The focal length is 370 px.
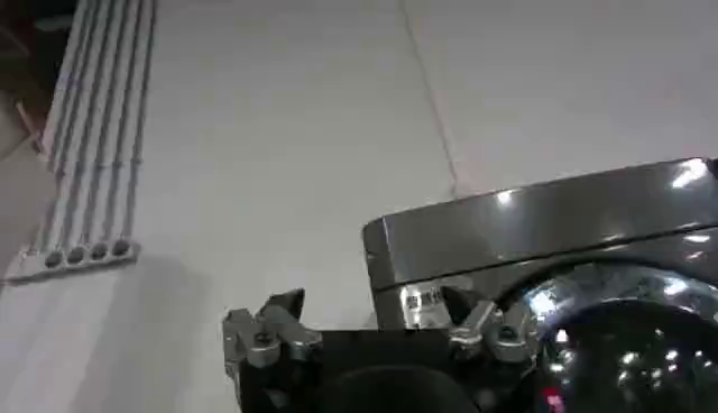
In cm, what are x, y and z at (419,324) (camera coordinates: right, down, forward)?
(9.8, 18.9, 61.5)

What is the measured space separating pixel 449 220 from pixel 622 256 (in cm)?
29.1

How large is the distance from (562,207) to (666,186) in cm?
19.4

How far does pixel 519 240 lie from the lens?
651 mm

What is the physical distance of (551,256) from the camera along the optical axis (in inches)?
24.92

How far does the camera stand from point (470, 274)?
2.093ft

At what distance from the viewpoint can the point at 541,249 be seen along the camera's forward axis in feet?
2.102

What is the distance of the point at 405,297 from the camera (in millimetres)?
637

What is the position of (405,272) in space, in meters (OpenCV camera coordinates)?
(0.080, 0.107, 0.654)

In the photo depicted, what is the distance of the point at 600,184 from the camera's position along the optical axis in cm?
67.8

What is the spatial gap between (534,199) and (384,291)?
0.324m

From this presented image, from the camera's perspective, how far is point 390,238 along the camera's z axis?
0.687 meters

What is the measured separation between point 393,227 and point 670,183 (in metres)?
0.510

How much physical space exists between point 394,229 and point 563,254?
0.967 ft

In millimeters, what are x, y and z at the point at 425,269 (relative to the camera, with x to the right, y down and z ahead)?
(115, 103, 651)

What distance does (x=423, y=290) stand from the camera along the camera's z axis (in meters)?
0.638

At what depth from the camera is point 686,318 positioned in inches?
22.63

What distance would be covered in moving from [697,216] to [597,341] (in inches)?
11.57
